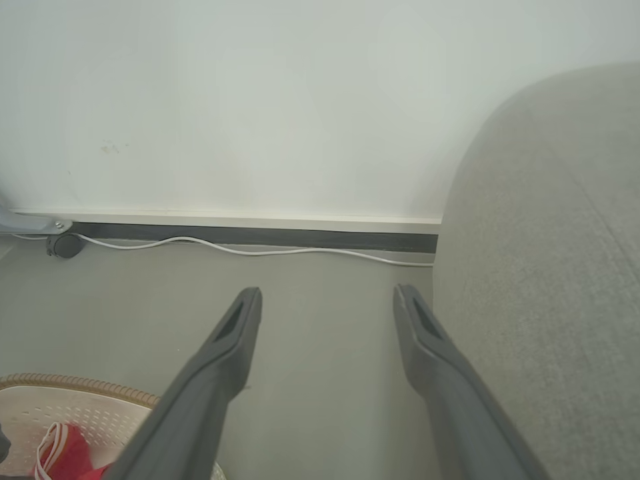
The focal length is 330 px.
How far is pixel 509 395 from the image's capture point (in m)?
0.148

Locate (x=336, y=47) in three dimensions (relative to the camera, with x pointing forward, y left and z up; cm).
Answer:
(43.4, -2.0, 24.4)

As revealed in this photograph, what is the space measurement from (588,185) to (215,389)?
0.612ft

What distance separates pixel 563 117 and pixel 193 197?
0.603 metres

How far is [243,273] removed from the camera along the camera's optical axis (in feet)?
2.092

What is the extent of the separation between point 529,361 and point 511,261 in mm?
58

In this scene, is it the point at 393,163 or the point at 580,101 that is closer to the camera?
the point at 580,101

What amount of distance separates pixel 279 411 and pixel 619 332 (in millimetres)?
407

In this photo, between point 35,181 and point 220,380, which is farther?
point 35,181

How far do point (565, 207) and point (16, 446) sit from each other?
561mm

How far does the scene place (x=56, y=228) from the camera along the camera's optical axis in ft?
2.378

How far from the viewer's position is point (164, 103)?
1.747ft

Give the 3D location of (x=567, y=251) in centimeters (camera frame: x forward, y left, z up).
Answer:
(14.6, -11.2, -0.5)

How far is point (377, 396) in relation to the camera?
428 mm

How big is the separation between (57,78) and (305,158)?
41.5 centimetres

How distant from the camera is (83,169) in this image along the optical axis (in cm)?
65.8

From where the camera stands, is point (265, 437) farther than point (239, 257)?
No

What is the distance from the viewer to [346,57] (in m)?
0.441

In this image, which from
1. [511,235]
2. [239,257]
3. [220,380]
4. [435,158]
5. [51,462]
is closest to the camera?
[220,380]

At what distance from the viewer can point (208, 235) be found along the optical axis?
709 mm

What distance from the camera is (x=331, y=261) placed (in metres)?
0.639

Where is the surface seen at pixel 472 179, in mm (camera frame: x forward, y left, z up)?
(284, -130, 51)

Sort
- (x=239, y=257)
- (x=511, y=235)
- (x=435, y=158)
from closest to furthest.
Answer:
1. (x=511, y=235)
2. (x=435, y=158)
3. (x=239, y=257)
